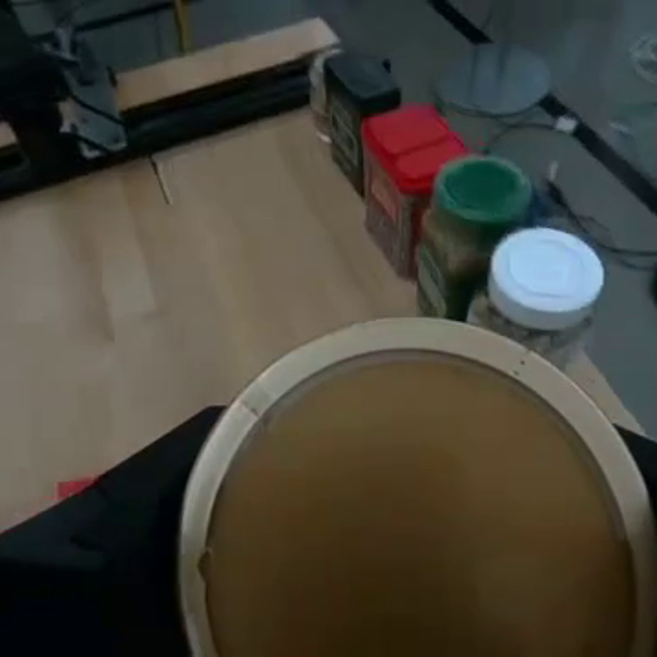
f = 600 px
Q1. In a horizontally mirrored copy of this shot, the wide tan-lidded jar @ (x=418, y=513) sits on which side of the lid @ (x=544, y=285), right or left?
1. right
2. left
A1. 1. right

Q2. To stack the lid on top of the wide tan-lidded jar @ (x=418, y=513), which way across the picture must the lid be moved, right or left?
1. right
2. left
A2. 2. left

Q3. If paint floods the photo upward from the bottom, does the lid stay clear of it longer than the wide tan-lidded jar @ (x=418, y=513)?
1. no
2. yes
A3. 2. yes

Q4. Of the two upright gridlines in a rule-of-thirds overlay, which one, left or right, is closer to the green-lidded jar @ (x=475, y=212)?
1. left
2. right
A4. 2. right

